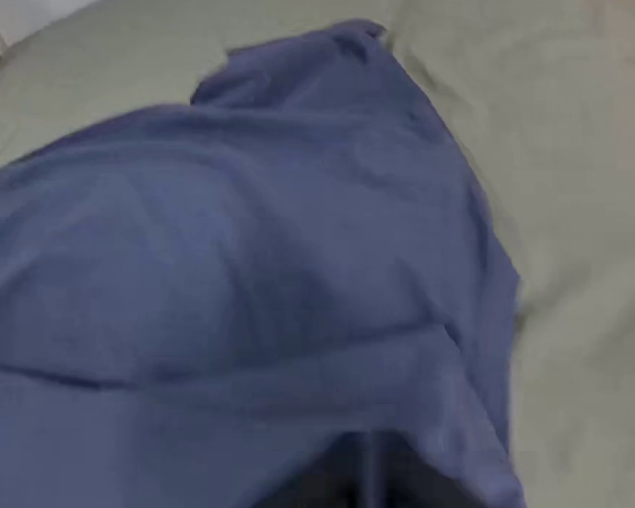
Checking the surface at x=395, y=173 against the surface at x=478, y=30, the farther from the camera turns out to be the surface at x=478, y=30.
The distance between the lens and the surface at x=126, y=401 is 21.0 centimetres.
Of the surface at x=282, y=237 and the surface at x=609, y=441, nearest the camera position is the surface at x=609, y=441.
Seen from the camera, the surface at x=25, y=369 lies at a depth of 23.6 centimetres.
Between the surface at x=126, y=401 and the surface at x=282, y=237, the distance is 12.9 centimetres.
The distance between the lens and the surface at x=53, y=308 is 25.3 centimetres.
